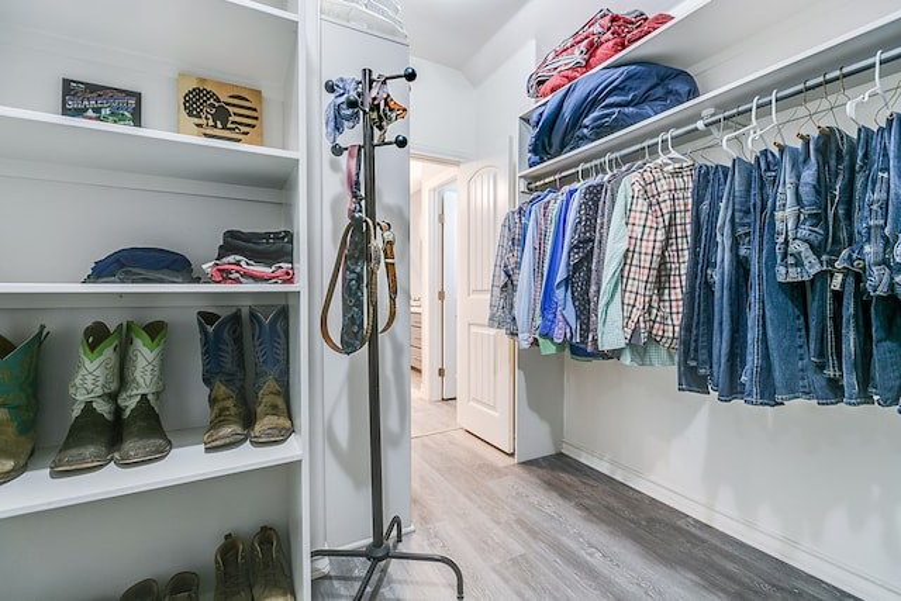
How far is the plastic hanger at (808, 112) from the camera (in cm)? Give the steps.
Opposite edges: (808, 80), (800, 139)
Actual span ≈ 19.3 cm
Span in pixels = √((808 − 800)² + (139 − 80)²) = 60 px
Focal length ≈ 400 px
Depth = focal length × actual span ÷ span in pixels = 400 × 19.3 ÷ 60 = 128.7 cm
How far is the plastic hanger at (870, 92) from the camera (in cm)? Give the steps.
Opposite edges: (884, 55), (847, 116)
Actual span ≈ 17.8 cm
Span in pixels = √((884 − 847)² + (116 − 55)²) = 71 px
Depth = focal length × actual span ÷ span in pixels = 400 × 17.8 ÷ 71 = 100.3 cm
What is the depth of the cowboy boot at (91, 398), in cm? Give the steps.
Opposite edges: (117, 324), (82, 471)
Actual span ≈ 37.6 cm
Span in pixels = √((117 − 82)² + (471 − 324)²) = 151 px
Depth = focal length × actual span ÷ span in pixels = 400 × 37.6 ÷ 151 = 99.6 cm
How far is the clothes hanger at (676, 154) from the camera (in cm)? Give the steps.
Opposite edges: (669, 130), (689, 164)
Actual span ≈ 15.0 cm
Span in pixels = √((689 − 669)² + (164 − 130)²) = 39 px
Depth = focal length × actual span ÷ span in pixels = 400 × 15.0 ÷ 39 = 153.8 cm
